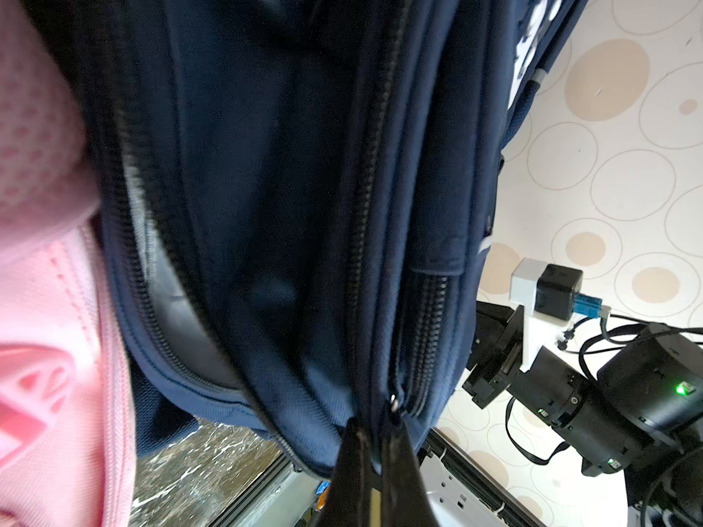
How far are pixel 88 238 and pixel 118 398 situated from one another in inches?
1.97

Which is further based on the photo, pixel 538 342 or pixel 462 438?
pixel 462 438

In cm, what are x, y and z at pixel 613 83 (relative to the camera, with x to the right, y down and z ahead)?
(40.9, -26.3, 42.5)

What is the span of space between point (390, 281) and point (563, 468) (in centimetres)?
80.4

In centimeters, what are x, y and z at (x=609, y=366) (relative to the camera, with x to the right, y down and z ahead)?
(20.6, 7.7, 21.9)

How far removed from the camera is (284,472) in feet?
1.397

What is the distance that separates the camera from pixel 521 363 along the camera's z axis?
0.831 ft

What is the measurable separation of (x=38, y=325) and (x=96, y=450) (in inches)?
1.98

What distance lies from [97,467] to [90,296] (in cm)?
6.1

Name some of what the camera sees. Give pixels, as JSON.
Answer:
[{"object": "closed zipper track", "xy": [366, 182]}]

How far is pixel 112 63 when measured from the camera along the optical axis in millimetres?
57

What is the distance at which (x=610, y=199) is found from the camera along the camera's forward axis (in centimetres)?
45.9

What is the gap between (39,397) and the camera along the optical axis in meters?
0.078

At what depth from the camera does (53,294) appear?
2.83 inches

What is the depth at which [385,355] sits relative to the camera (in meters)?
0.084

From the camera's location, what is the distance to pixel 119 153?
0.063 metres

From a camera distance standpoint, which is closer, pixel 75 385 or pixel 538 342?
pixel 75 385

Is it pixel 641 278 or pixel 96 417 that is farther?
pixel 641 278
